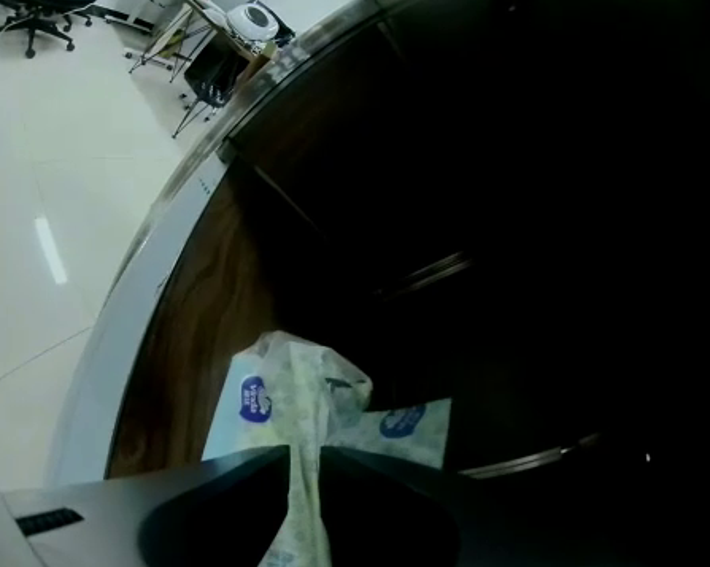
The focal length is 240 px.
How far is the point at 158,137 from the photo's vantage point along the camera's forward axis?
3.783 ft

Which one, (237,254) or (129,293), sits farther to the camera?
(237,254)

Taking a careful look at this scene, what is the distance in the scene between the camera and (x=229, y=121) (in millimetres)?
249

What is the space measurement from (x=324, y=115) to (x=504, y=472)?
0.488 m

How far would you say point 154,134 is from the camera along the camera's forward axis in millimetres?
1137

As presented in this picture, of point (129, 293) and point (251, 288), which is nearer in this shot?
point (129, 293)

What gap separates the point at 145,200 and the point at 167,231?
4.140 feet

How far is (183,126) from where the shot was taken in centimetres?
136.8

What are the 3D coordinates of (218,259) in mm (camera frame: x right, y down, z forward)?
(-105, -22, 170)

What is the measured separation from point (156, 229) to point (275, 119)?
20.6cm

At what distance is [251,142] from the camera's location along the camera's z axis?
0.270m

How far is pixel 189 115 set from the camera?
56.29 inches

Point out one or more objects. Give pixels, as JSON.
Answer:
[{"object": "pack", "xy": [281, 399]}]

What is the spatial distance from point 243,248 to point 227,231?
0.070ft

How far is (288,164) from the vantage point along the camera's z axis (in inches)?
11.94

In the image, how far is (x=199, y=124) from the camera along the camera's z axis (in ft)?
5.118

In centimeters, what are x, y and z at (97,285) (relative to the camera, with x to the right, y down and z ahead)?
(-94.3, -4.0, 59.4)
